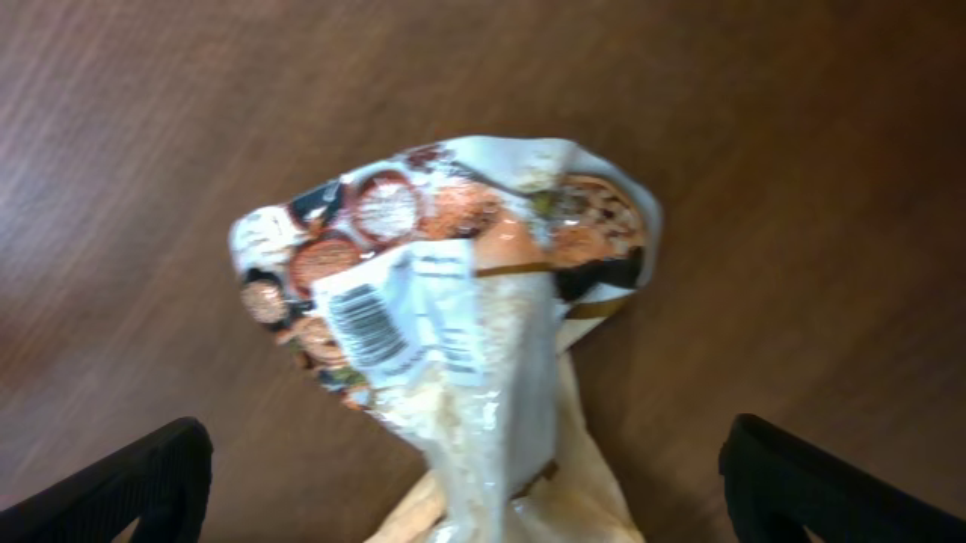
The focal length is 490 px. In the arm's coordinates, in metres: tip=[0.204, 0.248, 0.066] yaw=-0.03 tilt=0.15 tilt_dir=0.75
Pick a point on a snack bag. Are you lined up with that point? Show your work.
Snack bag: at (420, 272)
Going straight down, the gripper lands at: (465, 346)
Offset right in the image: about -0.012 m
Offset up in the image: about 0.020 m
Image right, in the arm's axes = (cos(yaw), sin(yaw)) = (cos(-0.03), sin(-0.03)) = (1.000, -0.030)
Image up, in the arm's axes = (-sin(yaw), cos(yaw)) = (0.030, 1.000)
Move = offset right * image right + offset up * image up = -0.012 * (1.000, -0.030) + 0.020 * (0.030, 1.000) = (-0.011, 0.020) m
New position = tip + move = (0.204, 0.248) + (-0.011, 0.020) = (0.193, 0.268) m
Distance to move = sqrt((-0.011)^2 + 0.020^2) = 0.023 m
Lined up (within 0.02 m)? 0.023 >= 0.02, so no
